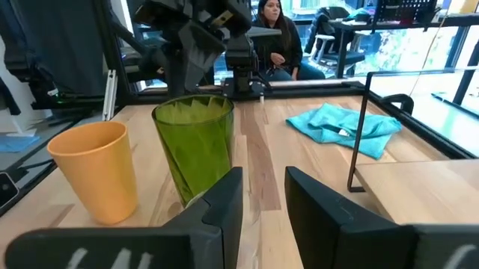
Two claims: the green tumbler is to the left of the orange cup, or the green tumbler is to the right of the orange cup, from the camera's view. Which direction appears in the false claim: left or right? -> Left.
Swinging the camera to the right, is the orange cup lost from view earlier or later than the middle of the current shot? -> Earlier.
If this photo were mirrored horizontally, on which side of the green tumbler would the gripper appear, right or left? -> Left.
